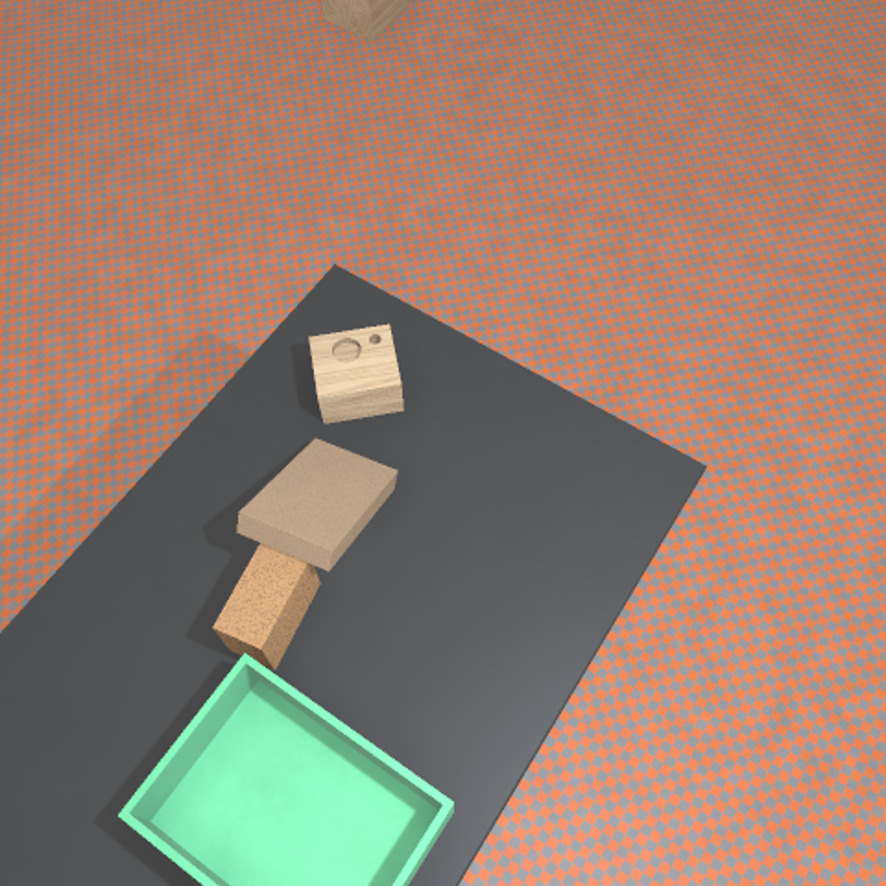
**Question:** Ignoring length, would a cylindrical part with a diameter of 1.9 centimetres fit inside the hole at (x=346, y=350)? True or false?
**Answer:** True

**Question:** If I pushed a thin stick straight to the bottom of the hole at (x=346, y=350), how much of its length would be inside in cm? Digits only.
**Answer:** 1.0

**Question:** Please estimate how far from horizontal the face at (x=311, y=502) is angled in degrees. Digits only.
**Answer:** 31

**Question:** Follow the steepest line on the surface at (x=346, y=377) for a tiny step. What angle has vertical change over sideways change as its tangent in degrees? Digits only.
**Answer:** 0

